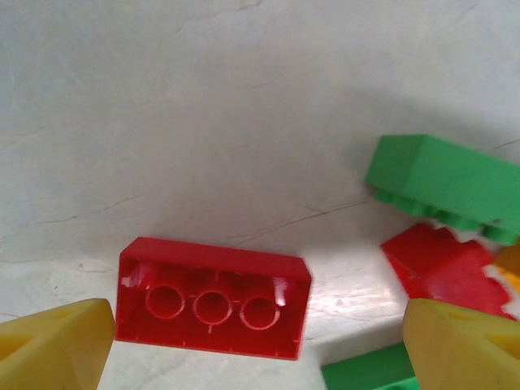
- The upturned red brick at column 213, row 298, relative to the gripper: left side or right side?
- left
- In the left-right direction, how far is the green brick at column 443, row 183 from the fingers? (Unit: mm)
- right by 54 mm
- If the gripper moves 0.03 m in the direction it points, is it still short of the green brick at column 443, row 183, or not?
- no
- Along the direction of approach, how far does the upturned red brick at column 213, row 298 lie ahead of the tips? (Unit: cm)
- about 1.6 cm
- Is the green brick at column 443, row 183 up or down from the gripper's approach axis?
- up
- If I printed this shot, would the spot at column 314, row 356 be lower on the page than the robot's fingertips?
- yes
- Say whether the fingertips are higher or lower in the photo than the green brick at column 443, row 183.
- lower
